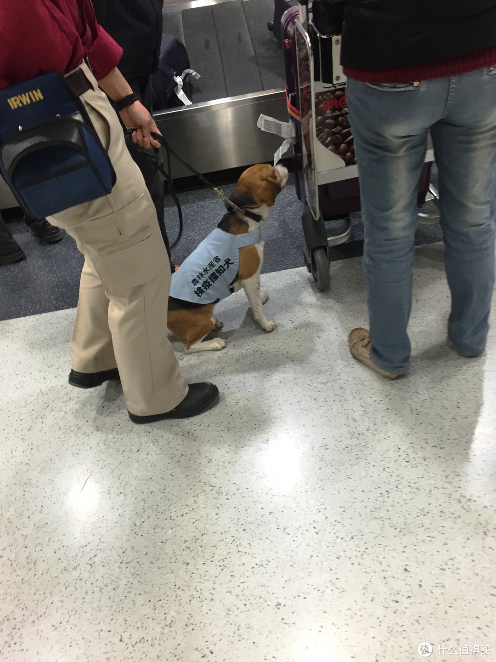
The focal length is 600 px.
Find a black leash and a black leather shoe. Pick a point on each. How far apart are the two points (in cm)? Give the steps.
Black leash: at (192, 170), depth ≈ 184.4 cm
Black leather shoe: at (186, 405), depth ≈ 184.9 cm
Difference across the image ≈ 71.8 cm
Depth difference = 184.9 − 184.4 = 0.5 cm
Total distance = √(difference across the image² + depth difference²) = √(71.8² + 0.5²) = 71.8 cm
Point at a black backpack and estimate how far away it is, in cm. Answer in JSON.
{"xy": [168, 73], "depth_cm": 298.1}
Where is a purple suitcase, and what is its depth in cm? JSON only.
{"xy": [340, 190], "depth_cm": 214.5}
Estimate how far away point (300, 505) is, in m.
1.608
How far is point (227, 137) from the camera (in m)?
2.897
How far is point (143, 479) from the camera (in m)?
1.740
